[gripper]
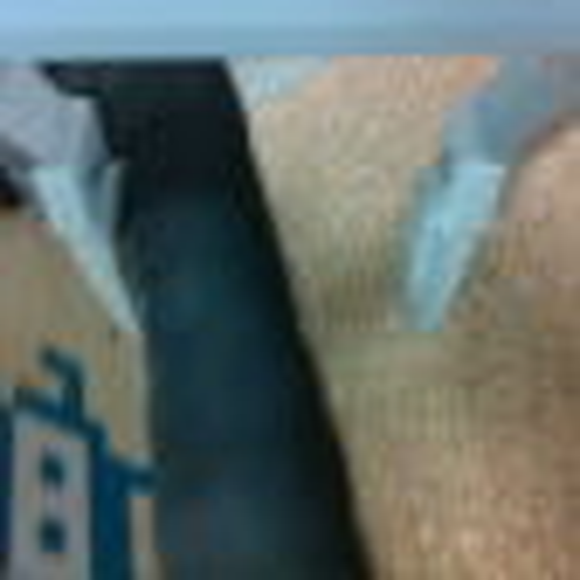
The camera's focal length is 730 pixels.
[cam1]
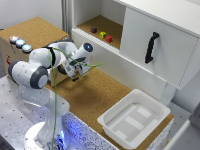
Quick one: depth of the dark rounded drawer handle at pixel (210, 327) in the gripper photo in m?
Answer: Approximately 0.114 m
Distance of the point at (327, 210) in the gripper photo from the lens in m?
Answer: Approximately 0.340 m
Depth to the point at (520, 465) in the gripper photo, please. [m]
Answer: Approximately 0.247 m
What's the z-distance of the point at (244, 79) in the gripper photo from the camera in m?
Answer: Approximately 0.407 m
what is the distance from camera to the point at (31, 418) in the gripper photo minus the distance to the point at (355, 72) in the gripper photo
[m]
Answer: Approximately -0.210 m
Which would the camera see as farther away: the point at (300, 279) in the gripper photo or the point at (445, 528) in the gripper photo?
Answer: The point at (300, 279) in the gripper photo
